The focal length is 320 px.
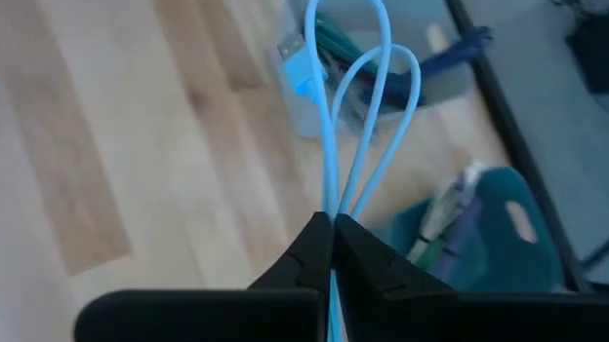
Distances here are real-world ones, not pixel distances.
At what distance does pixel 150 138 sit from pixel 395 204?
0.847ft

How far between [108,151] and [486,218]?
1.340 feet

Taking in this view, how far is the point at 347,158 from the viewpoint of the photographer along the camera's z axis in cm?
34.4

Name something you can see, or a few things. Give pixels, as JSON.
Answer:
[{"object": "light blue USB cable", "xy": [355, 122]}]

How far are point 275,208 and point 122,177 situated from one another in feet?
0.449

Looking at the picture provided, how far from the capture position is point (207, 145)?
0.298 m

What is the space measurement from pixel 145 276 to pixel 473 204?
12.19 inches

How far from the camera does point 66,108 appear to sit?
0.866ft

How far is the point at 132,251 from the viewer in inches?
10.26

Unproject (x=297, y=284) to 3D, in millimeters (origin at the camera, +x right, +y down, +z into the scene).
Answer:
(-1, 22, 60)

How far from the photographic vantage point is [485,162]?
41.2cm

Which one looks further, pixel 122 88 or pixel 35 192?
pixel 122 88

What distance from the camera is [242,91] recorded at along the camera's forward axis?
319 millimetres

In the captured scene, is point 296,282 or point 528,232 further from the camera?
point 528,232

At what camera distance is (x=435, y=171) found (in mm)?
382

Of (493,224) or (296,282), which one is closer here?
(296,282)

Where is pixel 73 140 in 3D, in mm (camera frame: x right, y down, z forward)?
(-192, -25, 261)

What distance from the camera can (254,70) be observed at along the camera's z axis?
327 mm
